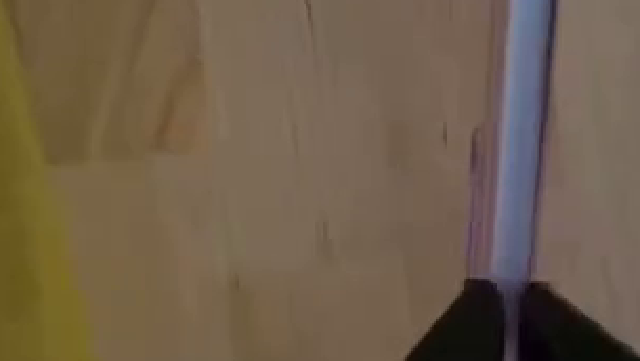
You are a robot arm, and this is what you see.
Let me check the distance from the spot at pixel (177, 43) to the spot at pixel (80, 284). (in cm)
about 6.7cm
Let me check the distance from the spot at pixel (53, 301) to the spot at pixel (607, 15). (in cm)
about 16.4cm
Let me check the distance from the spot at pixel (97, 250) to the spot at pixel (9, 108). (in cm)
about 4.4cm
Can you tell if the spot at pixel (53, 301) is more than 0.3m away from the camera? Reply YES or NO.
NO
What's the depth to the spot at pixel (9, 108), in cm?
about 19.4cm
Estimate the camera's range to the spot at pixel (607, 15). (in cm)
about 17.8cm
